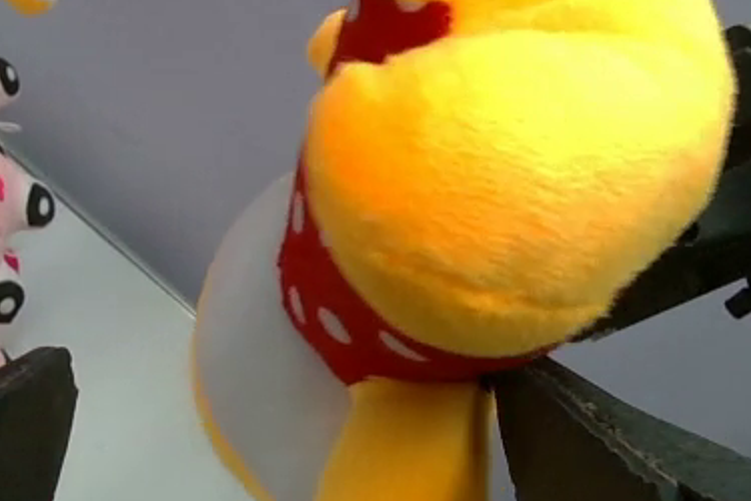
- What's the left-right separation from the fingertips to the yellow-orange stuffed toy at (519, 121)?
- Right 0.029 m.
